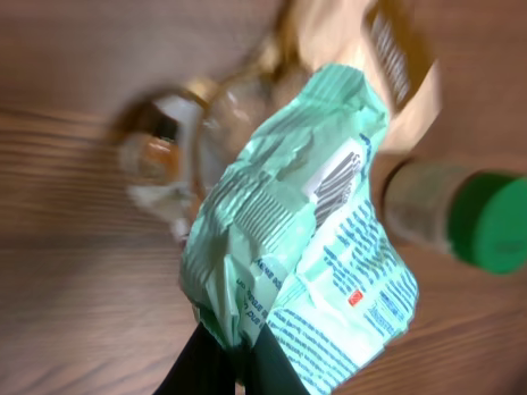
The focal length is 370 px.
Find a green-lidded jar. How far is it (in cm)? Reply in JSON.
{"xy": [463, 210], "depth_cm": 23.1}
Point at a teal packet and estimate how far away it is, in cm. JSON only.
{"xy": [272, 204], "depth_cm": 8.1}
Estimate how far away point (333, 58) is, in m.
0.21
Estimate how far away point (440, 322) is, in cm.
36.3
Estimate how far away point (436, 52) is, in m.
0.28
